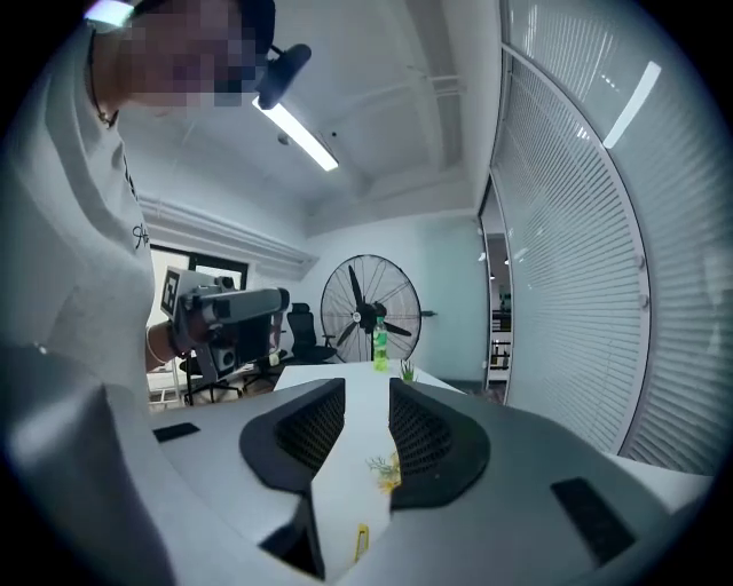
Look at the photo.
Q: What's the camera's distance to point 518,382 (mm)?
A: The depth is 954 mm.
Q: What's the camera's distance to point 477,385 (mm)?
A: The depth is 1982 mm.
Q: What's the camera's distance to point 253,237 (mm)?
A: The depth is 2118 mm.
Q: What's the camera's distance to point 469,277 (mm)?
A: The depth is 2112 mm.
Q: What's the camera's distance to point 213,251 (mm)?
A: The depth is 1994 mm.
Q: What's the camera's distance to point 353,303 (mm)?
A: The depth is 1186 mm.
